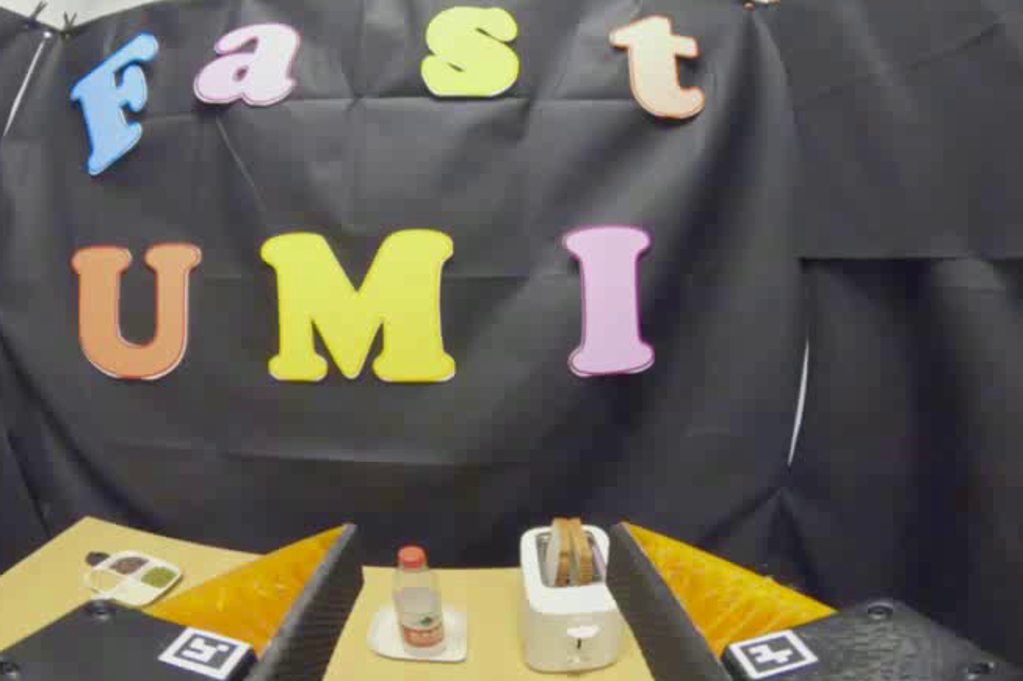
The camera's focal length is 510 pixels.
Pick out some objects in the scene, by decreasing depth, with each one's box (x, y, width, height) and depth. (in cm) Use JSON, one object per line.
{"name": "orange letter", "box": [609, 16, 96, 103], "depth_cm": 94.3}
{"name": "pink letter", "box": [562, 225, 91, 152], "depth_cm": 91.9}
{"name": "yellow letter", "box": [421, 6, 98, 91], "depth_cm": 91.4}
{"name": "yellow letter", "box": [260, 230, 194, 152], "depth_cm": 90.3}
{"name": "pink letter", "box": [194, 23, 107, 83], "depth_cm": 86.4}
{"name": "orange letter", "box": [72, 243, 130, 137], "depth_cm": 82.5}
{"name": "blue letter", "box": [72, 33, 86, 144], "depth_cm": 81.9}
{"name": "white paint palette", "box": [83, 549, 99, 58], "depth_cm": 56.0}
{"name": "bottle with red cap", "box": [393, 545, 52, 106], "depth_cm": 50.3}
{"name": "white toaster", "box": [520, 526, 105, 146], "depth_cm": 45.6}

